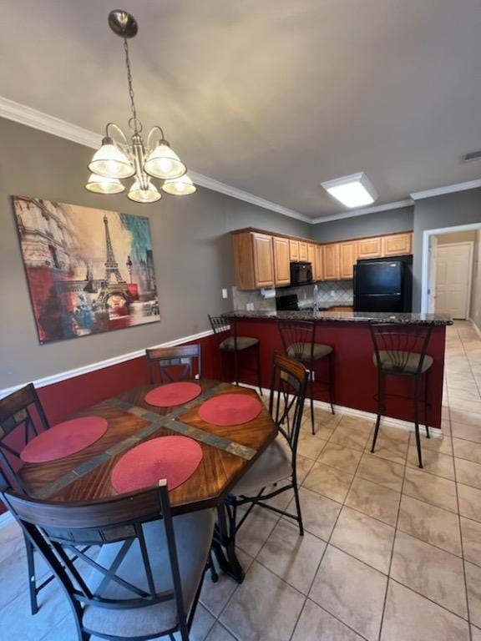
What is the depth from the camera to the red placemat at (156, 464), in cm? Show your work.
Edge pixels: (113, 466), (201, 460)
Real span parallel to the image plane: about 35.8 cm
Apparent span = sqrt((201 - 113)^2 + (466 - 460)^2) = 88 px
Focal length: about 270 px
Depth = focal length * real span / apparent span = 270 * 35.8 / 88 = 109.8 cm
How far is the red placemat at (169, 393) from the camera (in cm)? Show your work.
Edge pixels: (144, 400), (201, 389)
Real span parallel to the image plane: about 37.4 cm
Apparent span = sqrt((201 - 144)^2 + (400 - 389)^2) = 58 px
Depth = focal length * real span / apparent span = 270 * 37.4 / 58 = 174.1 cm
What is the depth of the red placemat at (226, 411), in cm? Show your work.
Edge pixels: (198, 412), (262, 407)
Real span parallel to the image plane: about 35.8 cm
Apparent span = sqrt((262 - 198)^2 + (412 - 407)^2) = 64 px
Depth = focal length * real span / apparent span = 270 * 35.8 / 64 = 151.0 cm
